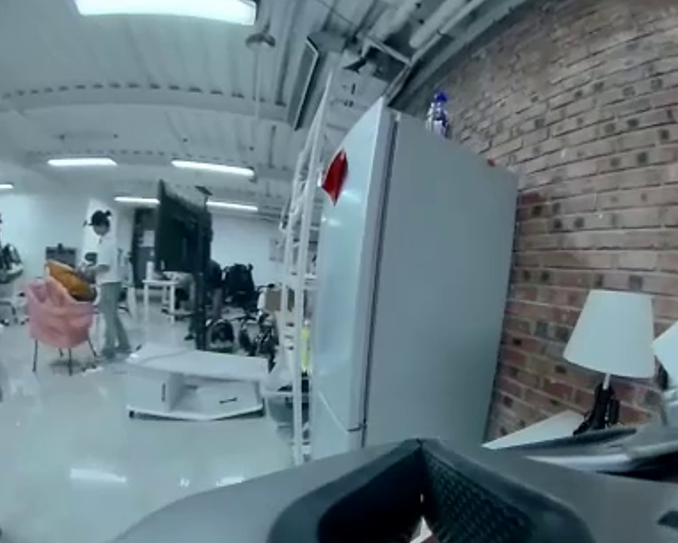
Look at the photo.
What's the extra depth of the spot at (x=256, y=421) beyond the spot at (x=467, y=153), in cm?

104

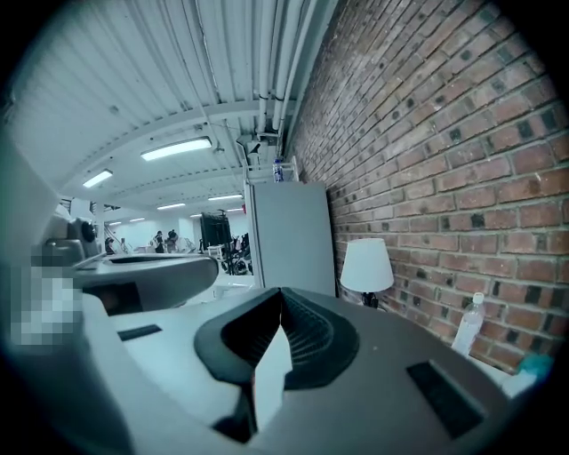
What's the extra depth of the spot at (x=255, y=178) beyond the spot at (x=394, y=195), in cm?

114

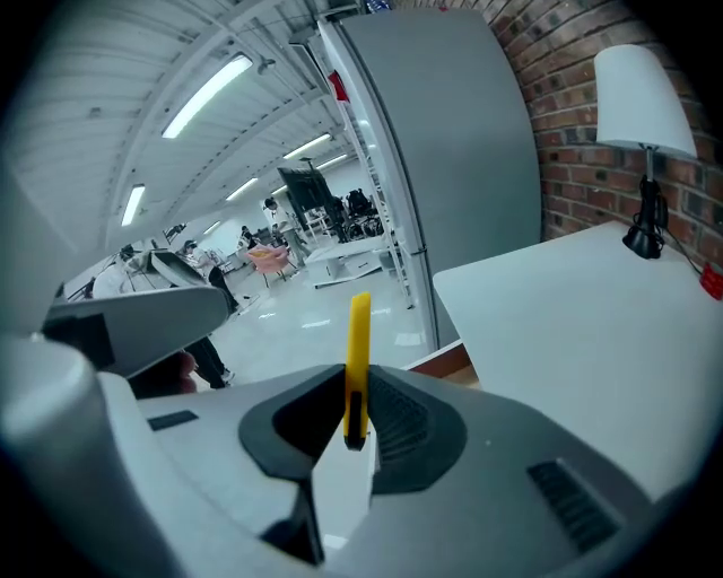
What's the extra depth of the spot at (x=367, y=176) beyond the spot at (x=494, y=147), in cm?

57

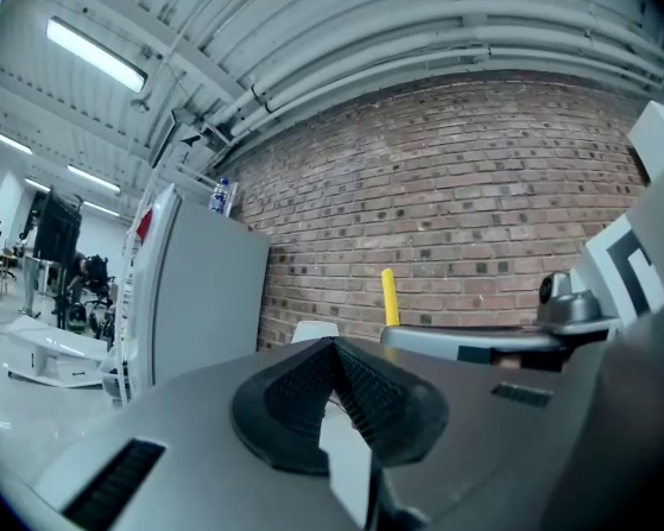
What's the extra depth of the spot at (x=285, y=128) beyond the spot at (x=318, y=223), in cm?

37

